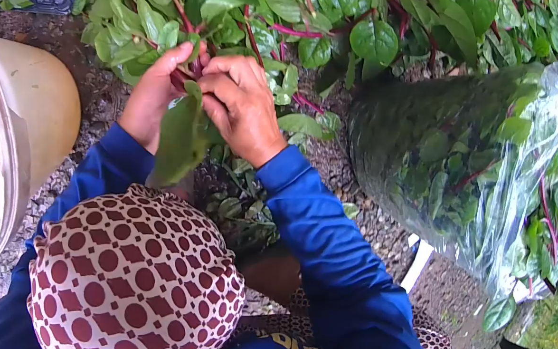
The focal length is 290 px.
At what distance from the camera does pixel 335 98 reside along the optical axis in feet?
1.97

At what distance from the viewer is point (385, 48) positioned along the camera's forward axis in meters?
0.41

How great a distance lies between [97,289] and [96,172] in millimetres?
217

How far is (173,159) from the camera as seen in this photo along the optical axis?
272mm

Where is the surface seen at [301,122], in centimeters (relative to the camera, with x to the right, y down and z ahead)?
(3.8, -8.3, 47.3)

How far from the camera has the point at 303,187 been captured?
0.33 meters

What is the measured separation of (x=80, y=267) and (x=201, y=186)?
453 millimetres

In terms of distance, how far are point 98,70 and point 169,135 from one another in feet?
0.88

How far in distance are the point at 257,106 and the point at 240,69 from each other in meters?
0.04

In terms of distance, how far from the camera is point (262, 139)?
1.031 ft

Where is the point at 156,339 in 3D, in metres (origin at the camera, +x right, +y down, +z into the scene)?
(-0.049, 0.074, 0.105)

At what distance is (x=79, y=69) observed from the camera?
0.39 meters

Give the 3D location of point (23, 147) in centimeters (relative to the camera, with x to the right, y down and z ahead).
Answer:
(-21.6, -2.2, 17.9)

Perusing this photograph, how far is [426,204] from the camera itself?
40.2cm

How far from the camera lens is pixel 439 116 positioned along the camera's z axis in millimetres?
364

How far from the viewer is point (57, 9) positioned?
0.30 meters

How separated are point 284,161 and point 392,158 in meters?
0.22

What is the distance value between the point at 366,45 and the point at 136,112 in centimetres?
35.5
